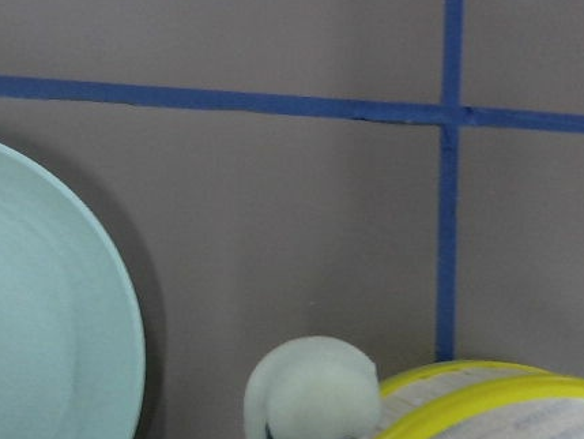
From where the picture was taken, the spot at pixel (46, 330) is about 271mm away.
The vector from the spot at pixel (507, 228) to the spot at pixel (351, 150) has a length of 89mm.
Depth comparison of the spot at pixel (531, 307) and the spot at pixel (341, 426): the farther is the spot at pixel (531, 307).
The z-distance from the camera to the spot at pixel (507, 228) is 325mm.
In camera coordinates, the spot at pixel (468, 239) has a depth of 320mm.
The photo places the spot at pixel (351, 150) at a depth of 311mm.
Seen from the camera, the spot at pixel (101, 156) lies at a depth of 285mm.
